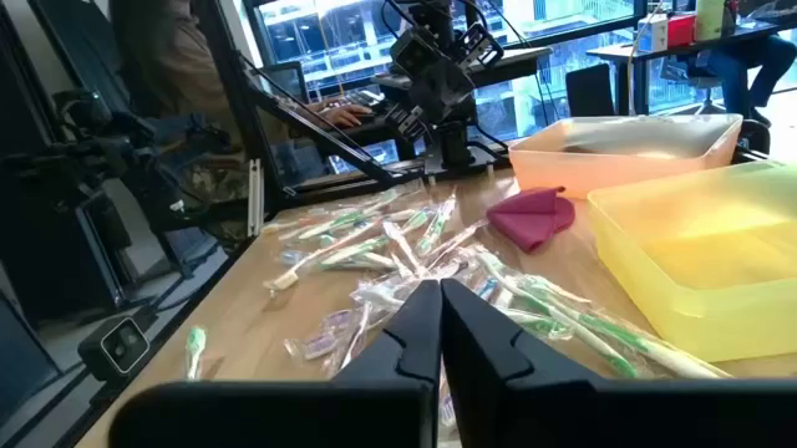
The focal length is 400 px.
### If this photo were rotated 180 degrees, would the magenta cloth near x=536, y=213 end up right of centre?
no

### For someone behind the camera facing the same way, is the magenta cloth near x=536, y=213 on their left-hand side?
no

